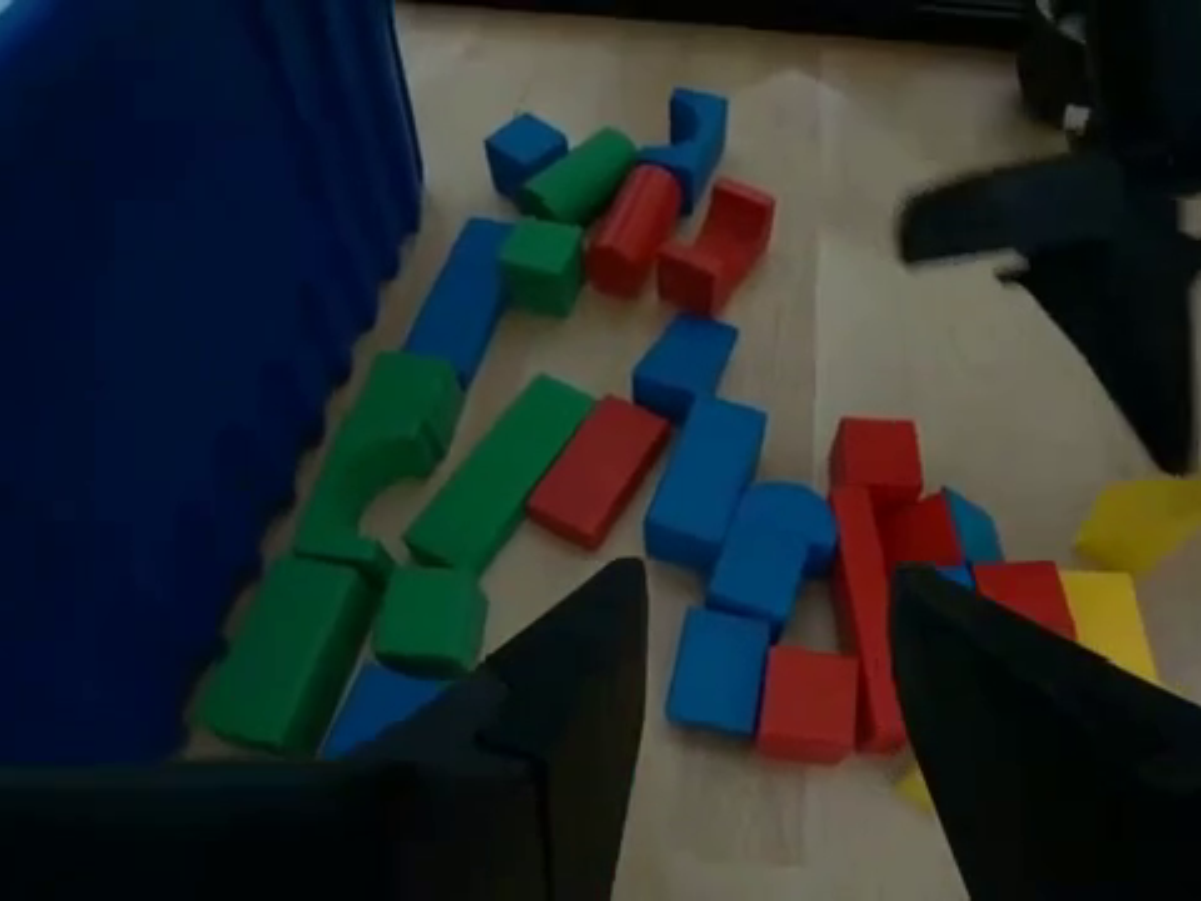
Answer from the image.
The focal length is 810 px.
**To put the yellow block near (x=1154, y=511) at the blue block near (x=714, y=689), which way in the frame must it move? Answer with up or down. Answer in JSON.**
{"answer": "down"}

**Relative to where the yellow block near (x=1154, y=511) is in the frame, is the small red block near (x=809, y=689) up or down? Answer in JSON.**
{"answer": "down"}

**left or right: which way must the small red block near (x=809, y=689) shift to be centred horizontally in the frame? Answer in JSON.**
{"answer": "left"}

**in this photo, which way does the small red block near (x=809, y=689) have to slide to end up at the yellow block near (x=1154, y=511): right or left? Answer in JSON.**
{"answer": "right"}

